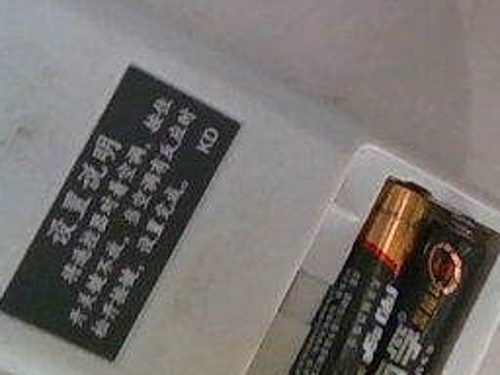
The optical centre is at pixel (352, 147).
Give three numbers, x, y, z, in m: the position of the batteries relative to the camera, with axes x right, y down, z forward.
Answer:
(0.007, 0.027, 0.117)
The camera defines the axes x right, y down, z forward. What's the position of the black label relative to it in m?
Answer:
(-0.032, 0.009, 0.104)
